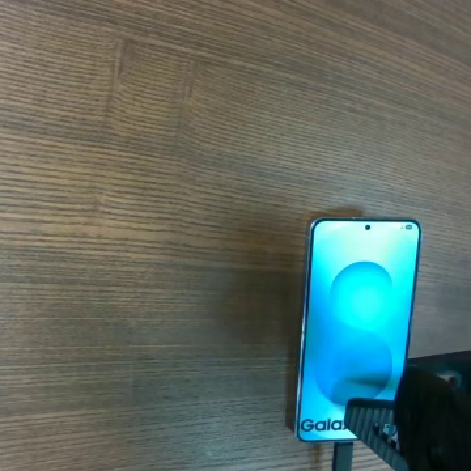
Gripper aimed at the phone at (363, 254), within 47 mm? Return a boolean.
Answer: false
Would the phone at (363, 254) remain out ahead of the end effector after it moves 330 mm forward? Return a boolean.
Answer: false
